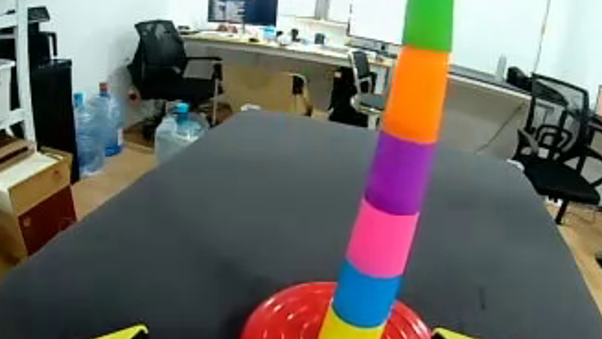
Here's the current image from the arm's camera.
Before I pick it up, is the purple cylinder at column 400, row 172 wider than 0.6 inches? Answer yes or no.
Yes.

